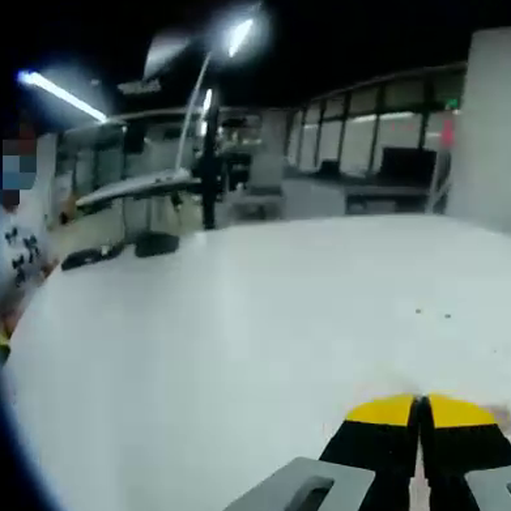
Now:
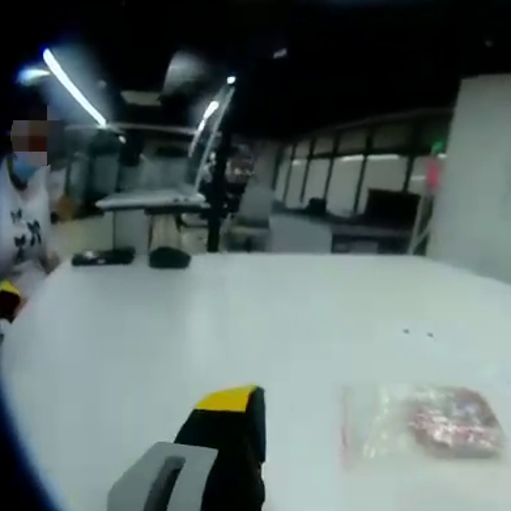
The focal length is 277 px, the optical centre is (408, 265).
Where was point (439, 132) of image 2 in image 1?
[453, 89]
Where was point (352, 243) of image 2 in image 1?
[368, 203]
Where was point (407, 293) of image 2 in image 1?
[421, 262]
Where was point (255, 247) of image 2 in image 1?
[268, 215]
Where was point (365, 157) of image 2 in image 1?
[377, 116]
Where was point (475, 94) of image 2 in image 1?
[488, 48]
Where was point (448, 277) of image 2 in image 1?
[470, 239]
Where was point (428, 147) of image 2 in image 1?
[441, 103]
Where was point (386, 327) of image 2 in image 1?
[392, 312]
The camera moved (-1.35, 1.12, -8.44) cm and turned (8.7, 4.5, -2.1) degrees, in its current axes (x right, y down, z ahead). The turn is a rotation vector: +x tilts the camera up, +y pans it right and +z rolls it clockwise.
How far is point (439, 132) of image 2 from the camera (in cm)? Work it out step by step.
Match in image 1: (453, 89)
Lens distortion: too large to triangulate
Estimated depth ≈ 381.7 cm
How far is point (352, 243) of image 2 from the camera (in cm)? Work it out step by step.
Match in image 1: (368, 203)
Lens distortion: small
Without the rotation = (368, 203) rotated by (-8.7, -4.5, 2.1) degrees = (348, 244)
Shift in x = 348 - 352 = -4 px, too small to triangulate
Estimated depth ≈ 243.9 cm
